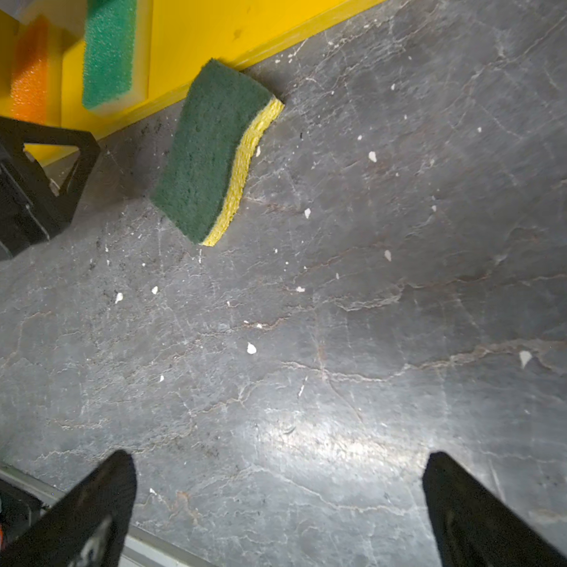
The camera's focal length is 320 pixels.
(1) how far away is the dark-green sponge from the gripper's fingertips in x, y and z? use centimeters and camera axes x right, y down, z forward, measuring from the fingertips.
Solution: (-3.4, -16.4, 12.7)
